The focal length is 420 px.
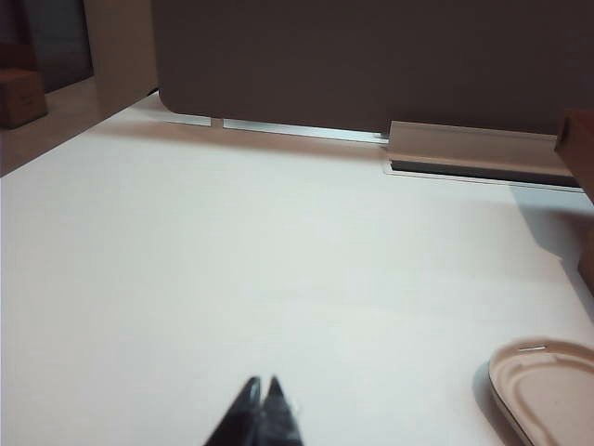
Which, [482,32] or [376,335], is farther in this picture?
[482,32]

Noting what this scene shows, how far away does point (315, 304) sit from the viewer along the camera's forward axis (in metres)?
0.37

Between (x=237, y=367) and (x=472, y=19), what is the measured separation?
24.75 inches

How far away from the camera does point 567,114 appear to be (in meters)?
0.54

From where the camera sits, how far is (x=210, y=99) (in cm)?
77.4

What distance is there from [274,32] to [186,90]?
0.639ft

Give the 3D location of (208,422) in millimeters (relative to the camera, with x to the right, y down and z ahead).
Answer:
(-59, 122, 261)

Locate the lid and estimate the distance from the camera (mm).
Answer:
(548, 391), 289 mm

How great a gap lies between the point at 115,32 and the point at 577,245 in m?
1.71

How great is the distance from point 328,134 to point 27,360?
61.4 cm

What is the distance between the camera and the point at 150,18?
2.389ft

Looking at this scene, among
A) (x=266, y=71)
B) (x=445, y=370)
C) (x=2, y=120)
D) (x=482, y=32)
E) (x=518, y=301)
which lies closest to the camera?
(x=445, y=370)

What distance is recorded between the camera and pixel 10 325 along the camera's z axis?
31.8 cm

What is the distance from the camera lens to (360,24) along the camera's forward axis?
0.68m

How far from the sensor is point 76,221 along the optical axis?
46.0 cm

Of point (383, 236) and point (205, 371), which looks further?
point (383, 236)

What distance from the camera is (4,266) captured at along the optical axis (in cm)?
38.2

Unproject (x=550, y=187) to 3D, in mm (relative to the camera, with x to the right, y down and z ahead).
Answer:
(379, -57, 654)
